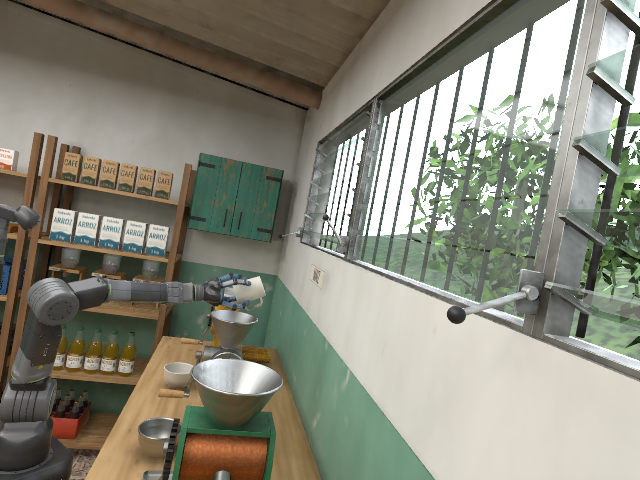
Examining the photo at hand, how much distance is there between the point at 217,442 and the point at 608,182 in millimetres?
868

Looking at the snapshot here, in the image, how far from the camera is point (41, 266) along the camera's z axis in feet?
8.93

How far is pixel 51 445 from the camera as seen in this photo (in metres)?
1.26

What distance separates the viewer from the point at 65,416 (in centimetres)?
258.4

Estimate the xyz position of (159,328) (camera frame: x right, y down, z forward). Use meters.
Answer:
(-0.994, 0.548, 2.541)

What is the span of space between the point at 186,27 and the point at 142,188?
0.96 metres

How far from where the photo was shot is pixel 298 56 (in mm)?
2251

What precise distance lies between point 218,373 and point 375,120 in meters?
1.00

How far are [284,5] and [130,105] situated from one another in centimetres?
158.3

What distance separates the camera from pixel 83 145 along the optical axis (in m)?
2.77

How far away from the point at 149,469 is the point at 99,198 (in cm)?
215.0

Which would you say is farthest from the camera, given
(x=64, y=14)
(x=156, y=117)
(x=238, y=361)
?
(x=156, y=117)

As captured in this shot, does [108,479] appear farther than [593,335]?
No

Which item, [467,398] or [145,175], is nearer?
[467,398]

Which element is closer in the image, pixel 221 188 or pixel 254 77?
pixel 254 77

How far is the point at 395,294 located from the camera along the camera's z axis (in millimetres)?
1007

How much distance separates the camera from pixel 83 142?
277.3 cm

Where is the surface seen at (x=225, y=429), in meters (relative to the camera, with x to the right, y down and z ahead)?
(-0.201, 0.403, 0.872)

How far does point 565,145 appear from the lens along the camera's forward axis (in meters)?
0.57

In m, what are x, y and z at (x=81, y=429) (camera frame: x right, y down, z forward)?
(-1.527, 1.214, 2.629)

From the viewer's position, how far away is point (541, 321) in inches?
21.98

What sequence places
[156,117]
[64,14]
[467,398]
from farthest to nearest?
[156,117] → [64,14] → [467,398]

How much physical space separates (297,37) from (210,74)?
1.18 metres
